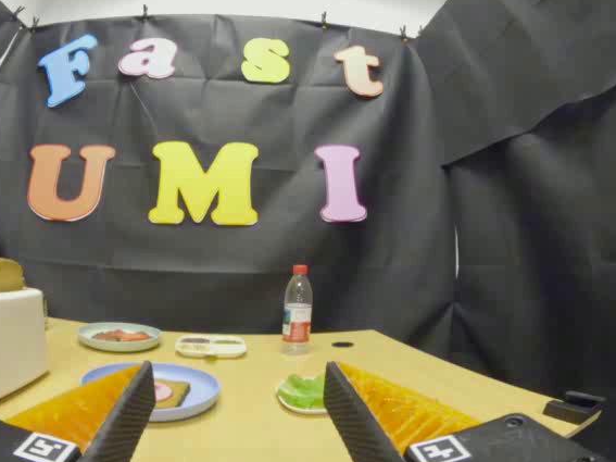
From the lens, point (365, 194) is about 47.5in away.
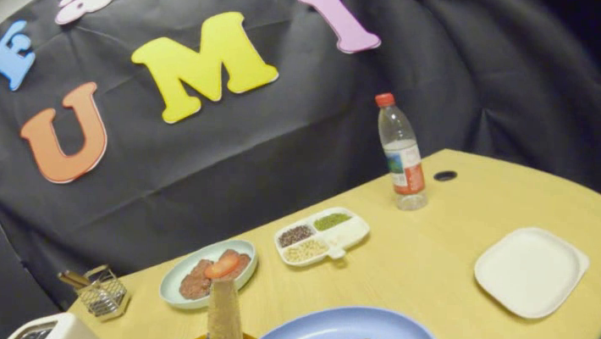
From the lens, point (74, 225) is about 23.6in away.
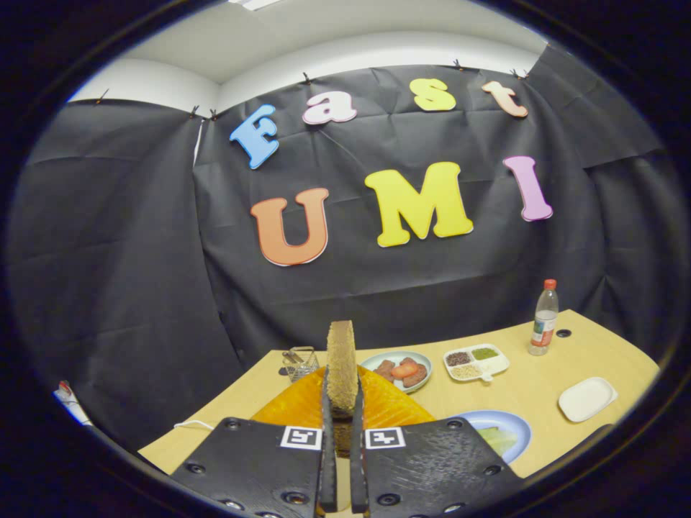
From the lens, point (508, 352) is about 18.5in away.
